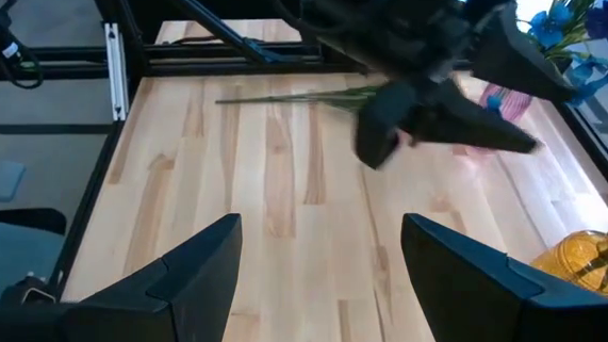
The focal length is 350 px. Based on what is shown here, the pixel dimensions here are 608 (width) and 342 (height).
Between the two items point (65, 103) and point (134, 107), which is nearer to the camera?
point (134, 107)

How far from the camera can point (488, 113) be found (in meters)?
0.231

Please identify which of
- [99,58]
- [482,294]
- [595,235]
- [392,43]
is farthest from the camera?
[99,58]

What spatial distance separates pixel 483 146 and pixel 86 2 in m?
3.052

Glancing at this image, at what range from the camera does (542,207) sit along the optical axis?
0.475 metres

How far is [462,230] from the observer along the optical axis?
17.77 inches

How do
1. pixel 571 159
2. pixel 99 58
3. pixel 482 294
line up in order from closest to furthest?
pixel 482 294 → pixel 571 159 → pixel 99 58

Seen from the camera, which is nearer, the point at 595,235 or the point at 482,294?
the point at 482,294

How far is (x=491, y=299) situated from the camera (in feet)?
0.224

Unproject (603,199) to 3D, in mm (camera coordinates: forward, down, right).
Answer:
(483, 40, 416)

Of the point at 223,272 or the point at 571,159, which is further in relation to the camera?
the point at 571,159

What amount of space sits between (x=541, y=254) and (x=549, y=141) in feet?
0.690

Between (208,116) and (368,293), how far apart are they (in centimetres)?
37.1

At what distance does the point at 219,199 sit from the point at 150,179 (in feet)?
0.358

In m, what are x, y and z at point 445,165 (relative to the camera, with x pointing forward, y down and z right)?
(0.516, -0.008, 0.210)

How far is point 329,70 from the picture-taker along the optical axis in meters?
0.639

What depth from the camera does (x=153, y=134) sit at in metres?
0.543

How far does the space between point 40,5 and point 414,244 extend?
3252mm

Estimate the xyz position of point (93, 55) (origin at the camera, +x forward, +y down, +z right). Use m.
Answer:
(0.633, -0.215, -0.394)

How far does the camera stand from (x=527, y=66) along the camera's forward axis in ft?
0.825

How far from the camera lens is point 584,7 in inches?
12.47

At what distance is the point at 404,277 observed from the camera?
0.413 metres

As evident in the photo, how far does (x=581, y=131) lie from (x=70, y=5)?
3046 mm
